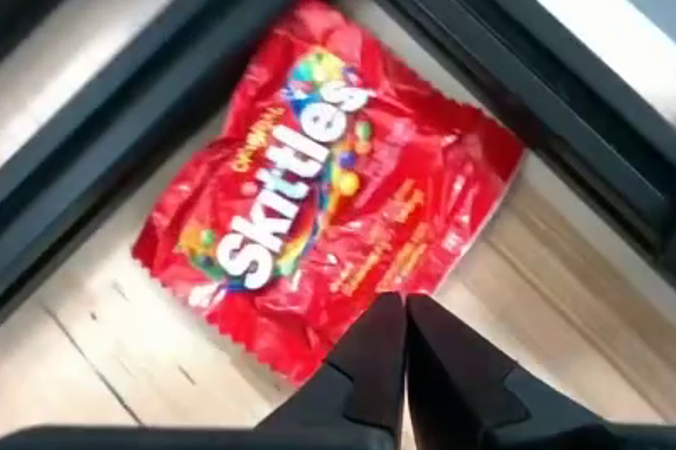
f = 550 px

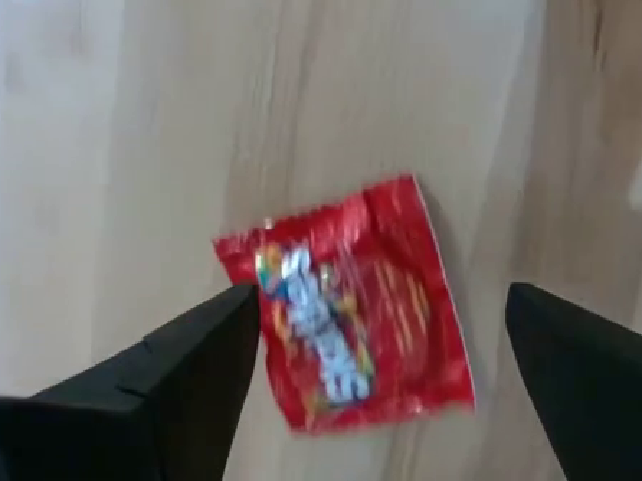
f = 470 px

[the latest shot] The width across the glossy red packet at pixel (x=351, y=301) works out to 6.8 cm.
